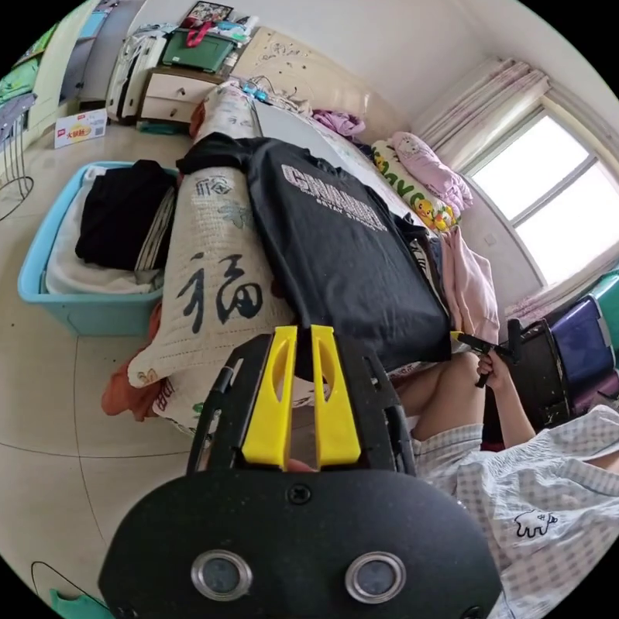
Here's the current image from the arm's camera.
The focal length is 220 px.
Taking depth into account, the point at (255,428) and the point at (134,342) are 0.76 m apart.
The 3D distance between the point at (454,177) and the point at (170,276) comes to 1.88 m.
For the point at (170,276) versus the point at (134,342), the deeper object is the point at (134,342).
